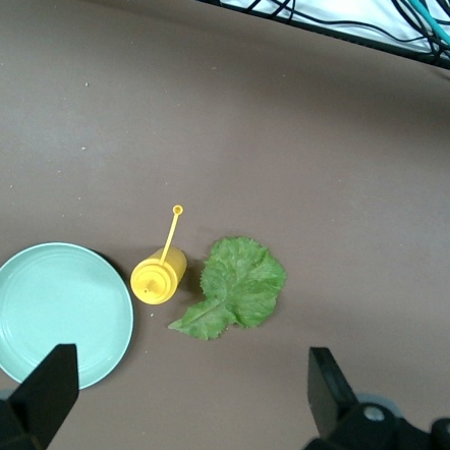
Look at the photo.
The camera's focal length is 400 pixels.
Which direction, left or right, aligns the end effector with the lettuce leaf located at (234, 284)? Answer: Right
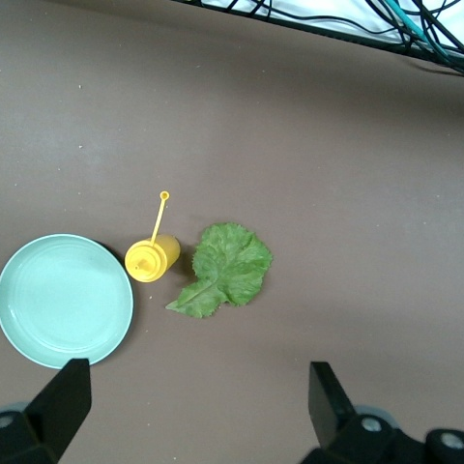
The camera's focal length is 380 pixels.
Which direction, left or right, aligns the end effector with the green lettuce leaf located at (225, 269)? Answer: Right
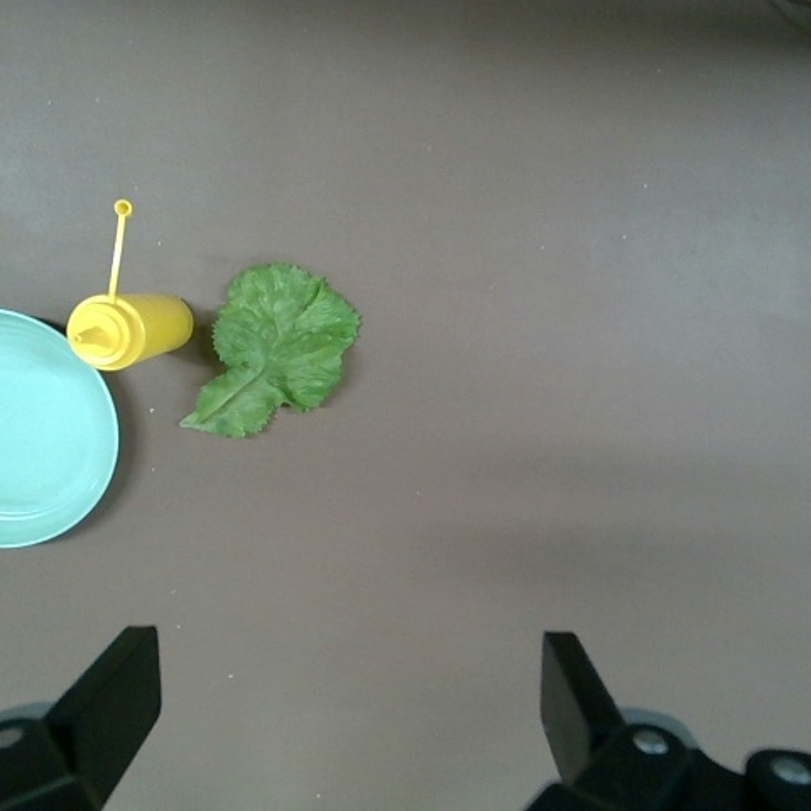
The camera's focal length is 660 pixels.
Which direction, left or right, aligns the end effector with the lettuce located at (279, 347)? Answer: Left
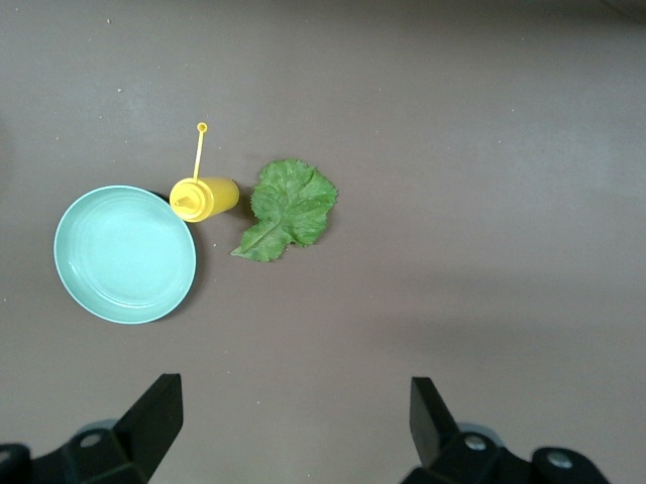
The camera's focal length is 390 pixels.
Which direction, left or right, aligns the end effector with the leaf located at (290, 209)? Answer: Left
